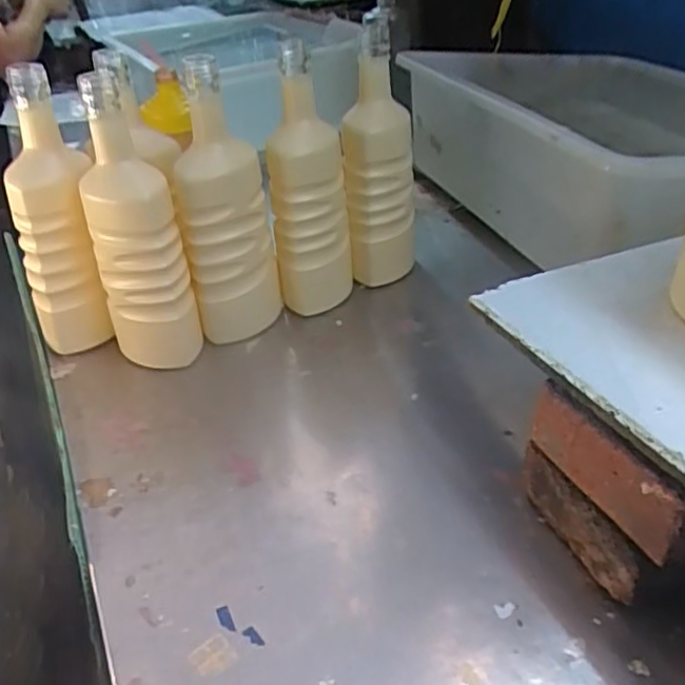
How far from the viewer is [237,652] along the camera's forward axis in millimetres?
392

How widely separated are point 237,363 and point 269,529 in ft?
0.719

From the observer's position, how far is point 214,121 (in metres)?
0.550

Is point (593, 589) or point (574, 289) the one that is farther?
point (574, 289)

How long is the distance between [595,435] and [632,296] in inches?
5.25

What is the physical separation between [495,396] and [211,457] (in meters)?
0.244

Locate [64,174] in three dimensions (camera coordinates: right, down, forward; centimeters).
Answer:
(-22.9, -13.9, 54.3)

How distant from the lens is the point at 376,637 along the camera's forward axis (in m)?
0.396

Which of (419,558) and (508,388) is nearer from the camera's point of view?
(419,558)

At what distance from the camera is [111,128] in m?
0.515

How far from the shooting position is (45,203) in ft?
1.797

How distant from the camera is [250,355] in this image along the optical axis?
0.655 meters

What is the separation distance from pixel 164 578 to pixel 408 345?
1.042ft

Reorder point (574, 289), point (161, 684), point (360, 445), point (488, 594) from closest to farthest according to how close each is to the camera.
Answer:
point (161, 684)
point (488, 594)
point (574, 289)
point (360, 445)

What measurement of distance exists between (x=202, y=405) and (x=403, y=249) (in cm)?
29.0

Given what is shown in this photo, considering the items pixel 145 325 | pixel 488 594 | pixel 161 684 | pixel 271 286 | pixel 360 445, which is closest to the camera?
pixel 161 684

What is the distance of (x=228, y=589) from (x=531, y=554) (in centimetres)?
20.4

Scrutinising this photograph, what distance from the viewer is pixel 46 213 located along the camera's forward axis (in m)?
0.554

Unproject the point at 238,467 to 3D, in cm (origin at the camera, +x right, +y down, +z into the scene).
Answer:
(-8.3, 9.9, 52.3)

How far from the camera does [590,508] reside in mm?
406

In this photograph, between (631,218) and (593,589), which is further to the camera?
(631,218)

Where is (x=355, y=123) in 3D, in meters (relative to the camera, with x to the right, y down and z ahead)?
(0.013, -0.215, 0.646)

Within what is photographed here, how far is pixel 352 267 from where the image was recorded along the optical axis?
73.0cm
